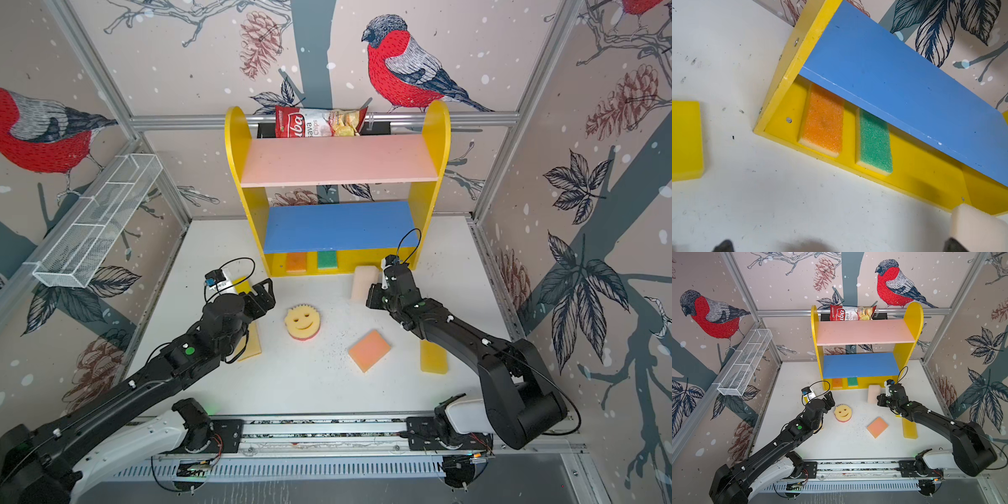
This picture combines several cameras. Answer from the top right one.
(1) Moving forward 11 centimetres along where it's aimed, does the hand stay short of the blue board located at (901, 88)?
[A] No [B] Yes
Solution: B
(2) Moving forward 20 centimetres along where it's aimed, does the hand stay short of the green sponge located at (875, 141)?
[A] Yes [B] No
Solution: A
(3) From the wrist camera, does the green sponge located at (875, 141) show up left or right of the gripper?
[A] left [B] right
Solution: B
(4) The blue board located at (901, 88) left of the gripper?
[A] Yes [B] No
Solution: B
